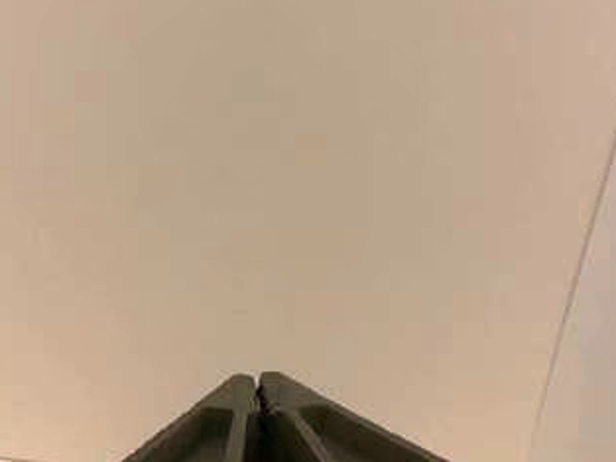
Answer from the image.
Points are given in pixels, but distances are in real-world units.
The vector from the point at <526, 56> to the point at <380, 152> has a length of 12.1 cm.
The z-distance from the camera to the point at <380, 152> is 63.6 cm.
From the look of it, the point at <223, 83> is 60.3 cm from the camera.
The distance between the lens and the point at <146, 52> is 58.8 cm.
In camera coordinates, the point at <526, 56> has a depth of 61.7 cm.
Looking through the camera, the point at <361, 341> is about 69.5 cm away.
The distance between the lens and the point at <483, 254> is 67.5 cm.
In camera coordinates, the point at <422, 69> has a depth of 61.3 cm.
